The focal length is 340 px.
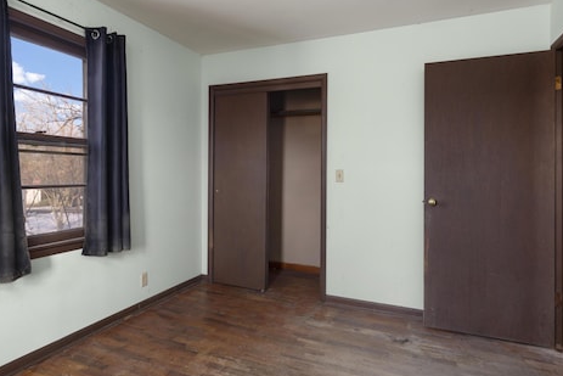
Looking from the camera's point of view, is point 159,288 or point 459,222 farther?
point 159,288

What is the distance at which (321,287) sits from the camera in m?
3.18

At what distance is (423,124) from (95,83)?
249cm

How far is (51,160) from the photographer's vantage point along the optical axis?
7.35 feet

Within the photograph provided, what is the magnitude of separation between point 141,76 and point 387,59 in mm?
2101

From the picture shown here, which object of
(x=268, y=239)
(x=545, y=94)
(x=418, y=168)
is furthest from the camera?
(x=268, y=239)

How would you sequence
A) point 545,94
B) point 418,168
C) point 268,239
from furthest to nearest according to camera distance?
1. point 268,239
2. point 418,168
3. point 545,94

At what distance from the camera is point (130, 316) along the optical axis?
9.15ft

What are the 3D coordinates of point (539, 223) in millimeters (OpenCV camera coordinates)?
(1773, 239, 2391)

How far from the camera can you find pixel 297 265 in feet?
13.8

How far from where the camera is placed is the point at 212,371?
2.07 m

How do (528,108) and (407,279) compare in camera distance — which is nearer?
(528,108)

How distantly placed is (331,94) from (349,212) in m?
1.09

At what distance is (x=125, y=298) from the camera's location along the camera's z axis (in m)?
2.77

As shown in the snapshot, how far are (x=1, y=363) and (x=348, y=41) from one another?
3354mm

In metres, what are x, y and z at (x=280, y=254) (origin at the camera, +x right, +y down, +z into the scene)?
(-0.02, 0.83, 4.30)

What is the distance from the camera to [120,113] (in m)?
2.48

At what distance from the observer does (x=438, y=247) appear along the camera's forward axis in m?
2.63

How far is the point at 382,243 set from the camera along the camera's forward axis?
2978mm

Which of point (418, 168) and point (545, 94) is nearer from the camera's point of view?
point (545, 94)

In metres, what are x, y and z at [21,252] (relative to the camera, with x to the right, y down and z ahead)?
(-1.48, 0.36, 1.93)

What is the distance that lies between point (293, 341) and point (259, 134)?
188 cm

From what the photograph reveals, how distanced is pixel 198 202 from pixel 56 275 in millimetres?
1601
